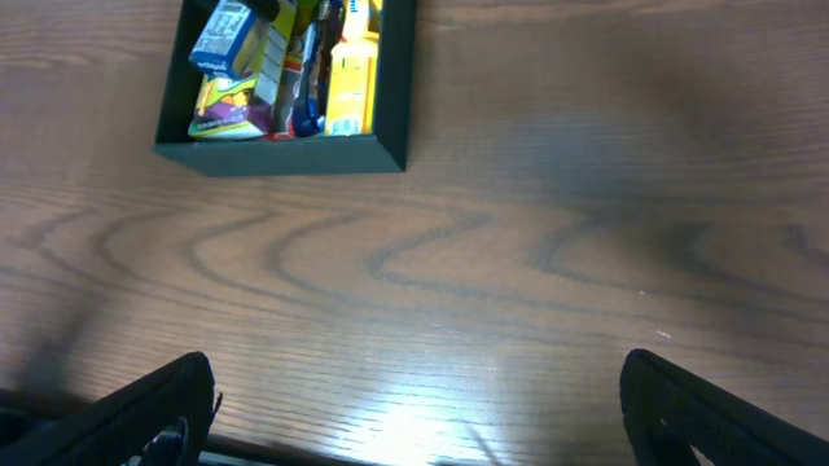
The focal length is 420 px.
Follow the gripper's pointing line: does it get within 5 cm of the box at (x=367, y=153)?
yes
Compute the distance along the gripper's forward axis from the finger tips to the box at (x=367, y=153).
26.1 cm
